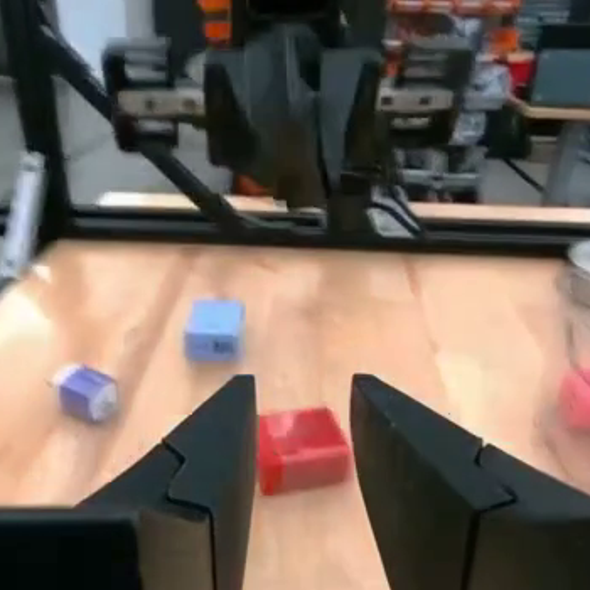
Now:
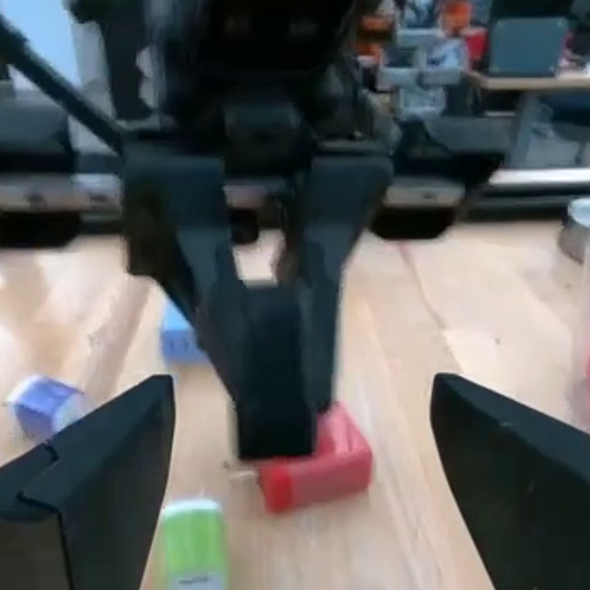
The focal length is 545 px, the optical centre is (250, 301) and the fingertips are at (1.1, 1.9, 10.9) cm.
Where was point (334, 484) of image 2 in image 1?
[314, 474]
